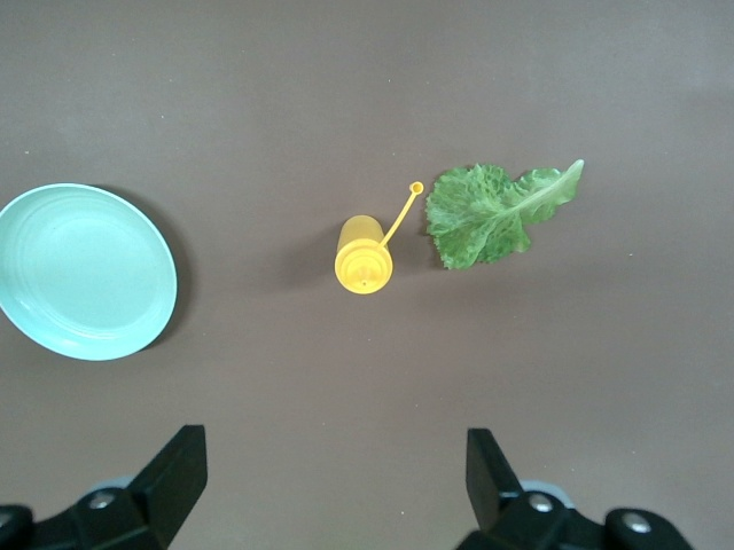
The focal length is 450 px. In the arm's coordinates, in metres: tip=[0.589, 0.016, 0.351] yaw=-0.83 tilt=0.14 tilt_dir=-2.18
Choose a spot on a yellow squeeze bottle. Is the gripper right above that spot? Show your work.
Yellow squeeze bottle: pixel (362, 266)
Where the gripper would land: (346, 288)
Offset right in the picture ≈ 0.014 m
Offset up in the picture ≈ 0.018 m
Picture right, in the arm's axes = (cos(yaw), sin(yaw)) = (cos(-0.83), sin(-0.83)) = (0.675, -0.738)
Picture up, in the arm's axes = (-sin(yaw), cos(yaw)) = (0.738, 0.675)
Move = offset right * picture right + offset up * picture up = 0.014 * (0.675, -0.738) + 0.018 * (0.738, 0.675) = (0.023, 0.002) m
Goal = tip + move = (0.589, 0.016) + (0.023, 0.002) = (0.612, 0.018) m
Length of the move = sqrt(0.023^2 + 0.002^2) = 0.023 m
Lined up (within 0.02 m)? 0.023 >= 0.02, so no
